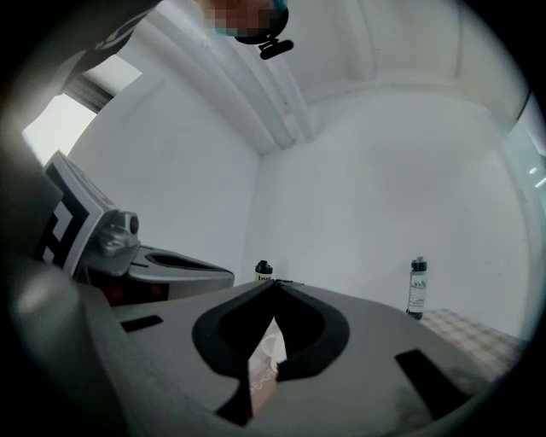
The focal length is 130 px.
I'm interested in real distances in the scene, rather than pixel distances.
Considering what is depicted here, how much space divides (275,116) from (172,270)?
41.50 inches

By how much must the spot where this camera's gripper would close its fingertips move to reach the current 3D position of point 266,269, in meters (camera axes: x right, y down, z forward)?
(-0.025, 0.205, 0.490)

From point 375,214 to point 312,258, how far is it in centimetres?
40.6

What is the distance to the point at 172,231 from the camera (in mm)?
543

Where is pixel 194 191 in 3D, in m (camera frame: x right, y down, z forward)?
(-0.445, -0.141, 0.658)

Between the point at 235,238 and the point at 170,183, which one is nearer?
the point at 170,183

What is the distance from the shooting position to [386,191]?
552mm

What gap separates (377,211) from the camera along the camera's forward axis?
21.84 inches

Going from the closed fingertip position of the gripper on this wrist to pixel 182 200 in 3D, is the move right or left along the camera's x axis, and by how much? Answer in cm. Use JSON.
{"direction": "left", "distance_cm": 47.2}

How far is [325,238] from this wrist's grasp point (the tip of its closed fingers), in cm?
62.9

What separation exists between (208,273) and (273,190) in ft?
2.91

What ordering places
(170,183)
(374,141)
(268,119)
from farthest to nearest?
1. (268,119)
2. (374,141)
3. (170,183)

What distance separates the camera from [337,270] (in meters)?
0.58

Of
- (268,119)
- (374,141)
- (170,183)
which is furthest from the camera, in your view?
(268,119)

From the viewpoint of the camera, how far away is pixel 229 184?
0.87 m

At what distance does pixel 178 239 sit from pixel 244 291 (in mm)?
673

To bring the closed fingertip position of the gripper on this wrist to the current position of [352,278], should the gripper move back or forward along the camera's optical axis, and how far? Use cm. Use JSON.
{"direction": "forward", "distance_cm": 42.1}

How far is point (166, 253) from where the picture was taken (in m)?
0.12

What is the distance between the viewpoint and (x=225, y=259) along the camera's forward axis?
2.581 feet

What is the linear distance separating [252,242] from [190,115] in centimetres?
96.5

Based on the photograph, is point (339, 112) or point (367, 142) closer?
point (367, 142)

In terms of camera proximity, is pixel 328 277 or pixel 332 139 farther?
pixel 332 139

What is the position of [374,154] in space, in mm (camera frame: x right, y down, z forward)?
(631, -384, 634)

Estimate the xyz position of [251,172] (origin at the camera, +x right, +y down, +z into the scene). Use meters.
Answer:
(-0.188, -0.374, 1.063)

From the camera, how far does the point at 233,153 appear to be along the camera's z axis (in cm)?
90.8

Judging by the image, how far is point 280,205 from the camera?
2.887 ft

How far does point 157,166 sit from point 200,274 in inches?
28.02
